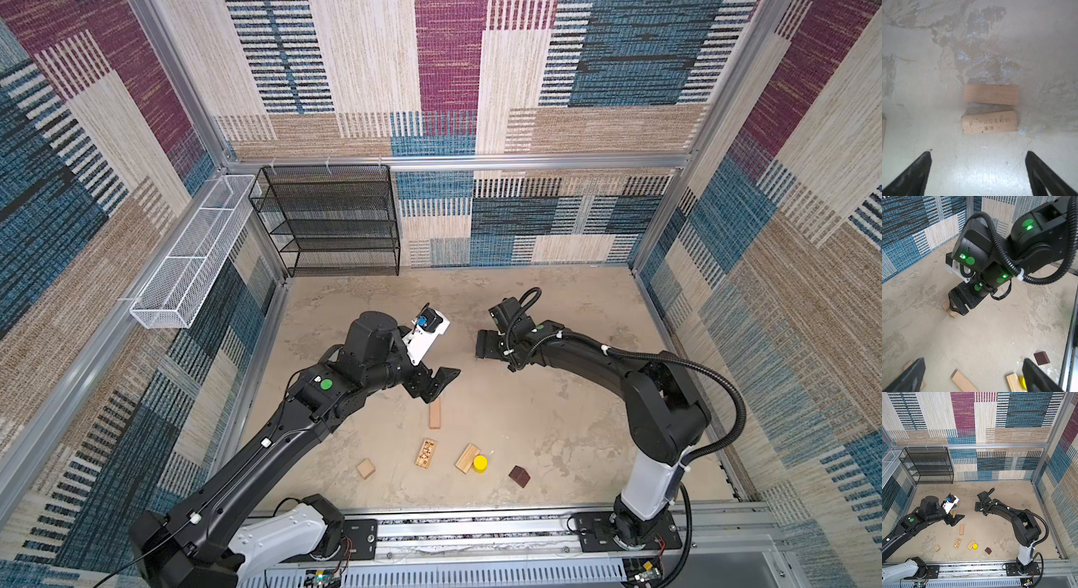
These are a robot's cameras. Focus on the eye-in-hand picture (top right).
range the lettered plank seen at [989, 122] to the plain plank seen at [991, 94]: 0.04 metres.
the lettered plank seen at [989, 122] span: 0.08 metres.
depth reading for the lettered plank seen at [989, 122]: 0.15 metres.
